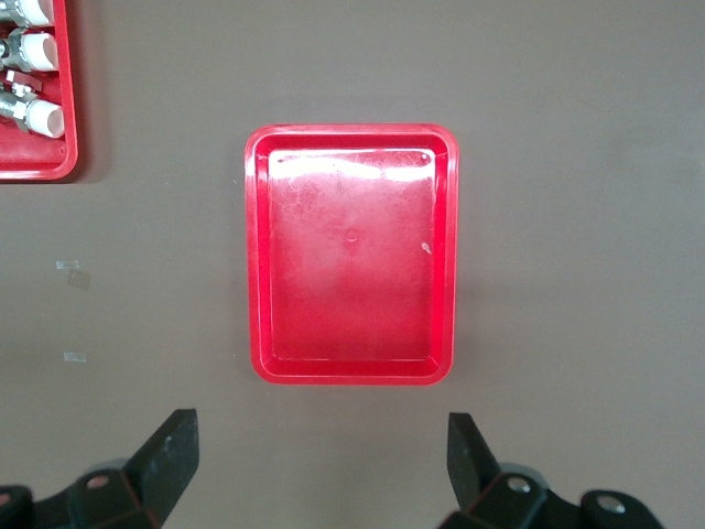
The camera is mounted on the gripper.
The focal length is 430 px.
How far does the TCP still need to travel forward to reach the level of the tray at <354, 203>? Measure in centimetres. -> 41.0
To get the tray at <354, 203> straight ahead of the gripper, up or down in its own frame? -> up
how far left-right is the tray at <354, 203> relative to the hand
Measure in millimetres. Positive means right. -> 13
